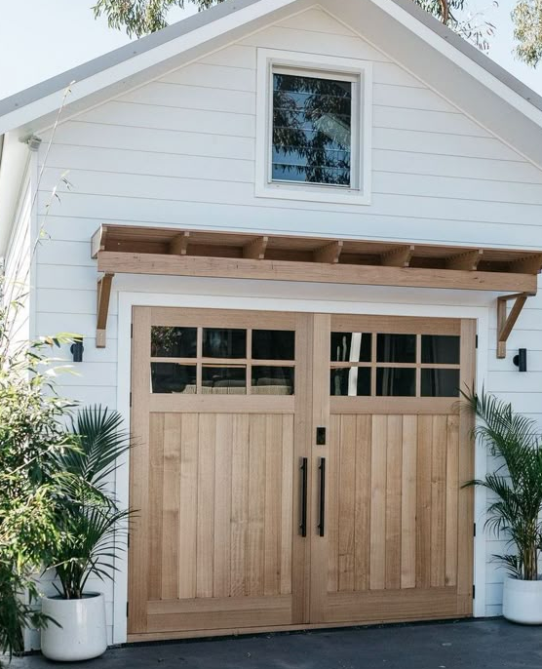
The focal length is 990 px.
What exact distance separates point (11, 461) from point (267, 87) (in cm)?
403

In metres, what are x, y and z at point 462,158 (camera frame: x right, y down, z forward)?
(1.54, -1.42, 7.91)

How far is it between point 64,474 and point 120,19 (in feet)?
37.9

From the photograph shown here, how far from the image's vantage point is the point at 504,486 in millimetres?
7818

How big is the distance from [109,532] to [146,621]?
0.73 metres

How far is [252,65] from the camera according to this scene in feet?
24.6

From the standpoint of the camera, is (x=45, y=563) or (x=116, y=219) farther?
(x=116, y=219)

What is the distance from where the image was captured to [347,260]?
769 cm

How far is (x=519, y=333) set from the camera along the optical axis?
801 cm

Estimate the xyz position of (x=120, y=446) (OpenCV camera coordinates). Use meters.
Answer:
(-1.06, 0.79, 7.07)

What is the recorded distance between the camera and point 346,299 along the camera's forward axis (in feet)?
24.9

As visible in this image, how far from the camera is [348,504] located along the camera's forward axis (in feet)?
25.0

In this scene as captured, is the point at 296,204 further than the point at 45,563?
Yes

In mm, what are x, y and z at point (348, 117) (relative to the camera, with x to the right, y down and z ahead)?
(618, -1730, 7859)

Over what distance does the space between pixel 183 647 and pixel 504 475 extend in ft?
9.37

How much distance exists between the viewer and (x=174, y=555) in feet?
23.7

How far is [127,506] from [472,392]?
283cm

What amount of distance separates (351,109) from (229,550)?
3537 mm

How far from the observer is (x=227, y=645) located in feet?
23.1

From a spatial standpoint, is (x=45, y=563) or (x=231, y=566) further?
(x=231, y=566)

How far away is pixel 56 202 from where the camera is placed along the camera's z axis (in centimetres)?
699
